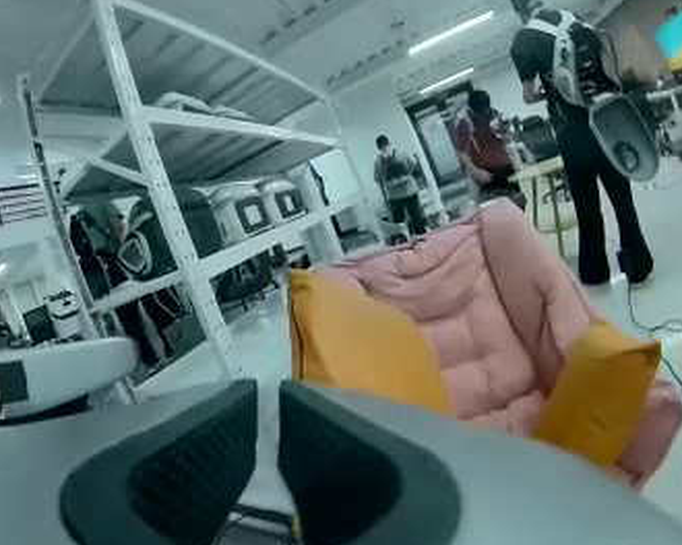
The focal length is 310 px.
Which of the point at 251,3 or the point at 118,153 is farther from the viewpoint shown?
the point at 251,3

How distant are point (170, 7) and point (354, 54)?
9.421ft

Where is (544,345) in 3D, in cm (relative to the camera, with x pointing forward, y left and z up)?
(71.0, -48.5, -17.9)

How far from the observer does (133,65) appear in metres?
0.857

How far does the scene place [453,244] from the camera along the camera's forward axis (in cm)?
92.3

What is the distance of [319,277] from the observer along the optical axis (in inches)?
27.17

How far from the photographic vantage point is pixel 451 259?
0.912 meters

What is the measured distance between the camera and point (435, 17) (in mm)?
3429

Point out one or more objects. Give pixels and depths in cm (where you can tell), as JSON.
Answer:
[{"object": "small cushion", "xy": [600, 391]}, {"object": "large cushion", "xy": [366, 339], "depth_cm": 62.5}]

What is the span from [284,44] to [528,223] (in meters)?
3.016

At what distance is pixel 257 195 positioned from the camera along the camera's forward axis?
1342 mm

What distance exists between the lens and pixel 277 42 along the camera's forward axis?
263.1 cm

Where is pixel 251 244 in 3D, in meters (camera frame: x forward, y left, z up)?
(0.881, 0.261, 0.080)

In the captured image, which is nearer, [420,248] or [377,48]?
[420,248]

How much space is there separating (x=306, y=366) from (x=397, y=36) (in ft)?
15.438

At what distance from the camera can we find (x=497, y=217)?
34.82 inches

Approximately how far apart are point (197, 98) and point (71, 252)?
3.532 ft
